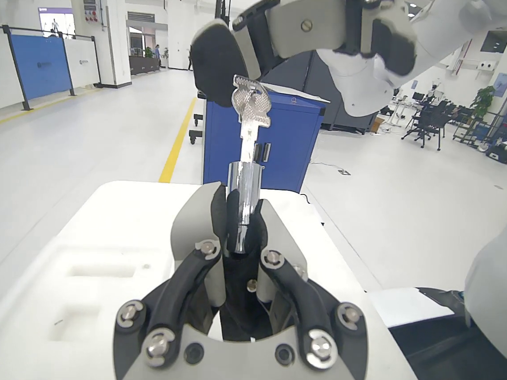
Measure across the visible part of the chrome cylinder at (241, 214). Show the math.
True span ≈ 4.9 cm
Edges: (239, 252), (246, 162)
Span in the image = √((246 - 239)² + (252 - 162)²) = 90 px
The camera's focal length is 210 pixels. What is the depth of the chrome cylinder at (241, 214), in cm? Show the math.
Depth = focal length × true span / span in the image = 210 × 4.9 / 90 = 11.4 cm
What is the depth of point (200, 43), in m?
0.153
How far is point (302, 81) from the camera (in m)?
3.512
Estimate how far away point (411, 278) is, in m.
1.330
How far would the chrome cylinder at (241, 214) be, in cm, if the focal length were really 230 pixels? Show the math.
Depth = focal length × true span / span in the image = 230 × 4.9 / 90 = 12.5 cm
